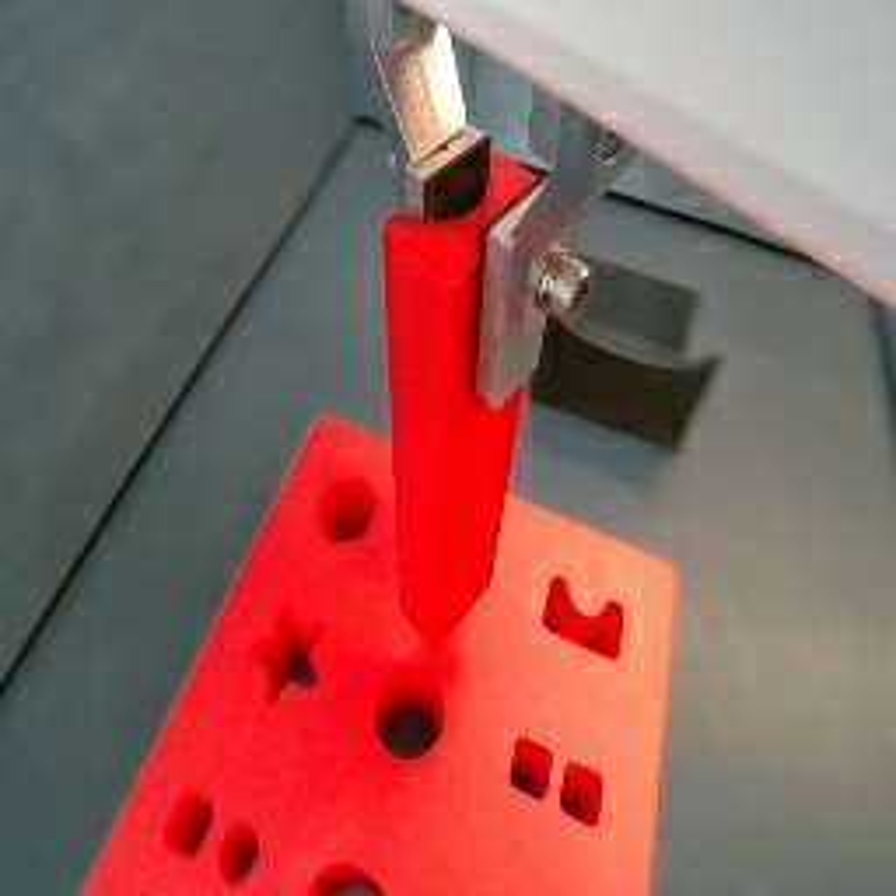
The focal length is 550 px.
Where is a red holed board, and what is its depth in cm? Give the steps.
Position in the image: (281, 764)
Edges: (205, 653), (652, 845)
Apparent size = √((652 - 205)² + (845 - 653)²) = 486 px
Real size ≈ 22.7 cm
Depth = focal length · real size / apparent size = 550 · 22.7 / 486 = 25.7 cm
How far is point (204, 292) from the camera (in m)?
0.436
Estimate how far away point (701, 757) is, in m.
0.315
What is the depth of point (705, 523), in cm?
38.8
